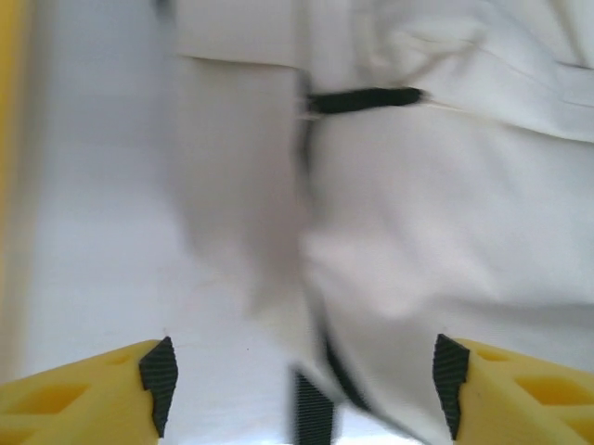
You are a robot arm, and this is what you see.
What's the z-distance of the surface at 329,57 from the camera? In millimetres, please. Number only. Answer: 177
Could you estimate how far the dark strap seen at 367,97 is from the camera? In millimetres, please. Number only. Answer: 175
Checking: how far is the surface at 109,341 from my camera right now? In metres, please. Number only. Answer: 0.159
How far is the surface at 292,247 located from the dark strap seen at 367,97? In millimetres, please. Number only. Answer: 80
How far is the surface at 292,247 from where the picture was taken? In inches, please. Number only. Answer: 6.5
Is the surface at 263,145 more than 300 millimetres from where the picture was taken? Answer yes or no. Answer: No
